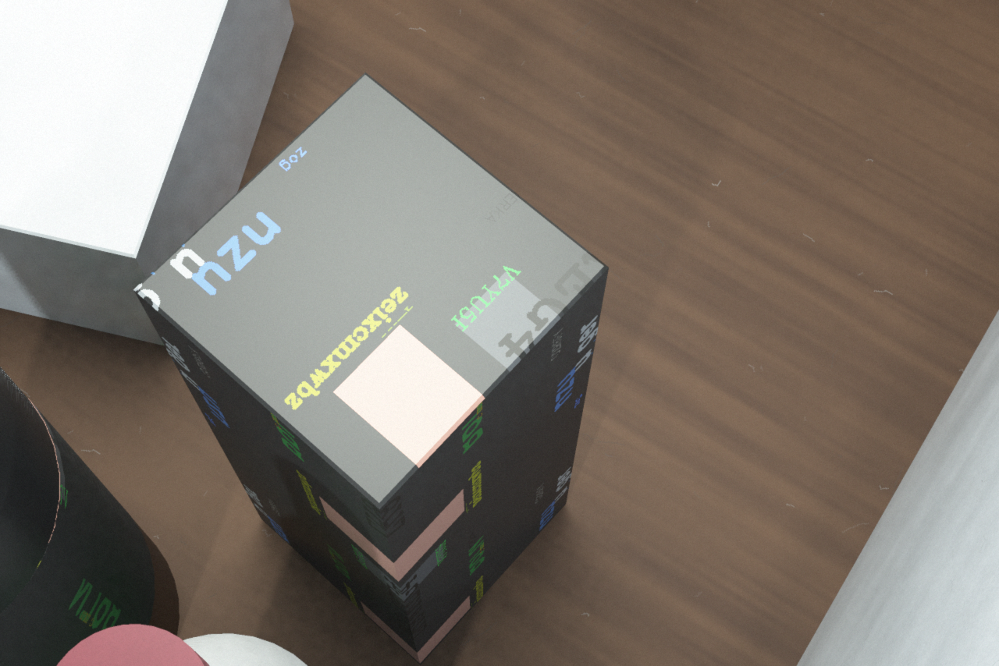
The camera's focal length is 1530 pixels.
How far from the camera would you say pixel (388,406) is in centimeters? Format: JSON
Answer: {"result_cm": 31.7}
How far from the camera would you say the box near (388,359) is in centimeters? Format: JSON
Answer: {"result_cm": 32.1}
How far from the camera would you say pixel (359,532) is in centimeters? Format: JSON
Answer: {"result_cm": 35.9}
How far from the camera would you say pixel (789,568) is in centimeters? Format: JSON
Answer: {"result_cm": 50.7}
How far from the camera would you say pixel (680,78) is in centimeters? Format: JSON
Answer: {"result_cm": 57.5}
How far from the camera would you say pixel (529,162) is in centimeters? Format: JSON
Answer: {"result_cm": 56.2}
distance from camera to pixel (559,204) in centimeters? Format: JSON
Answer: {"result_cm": 55.5}
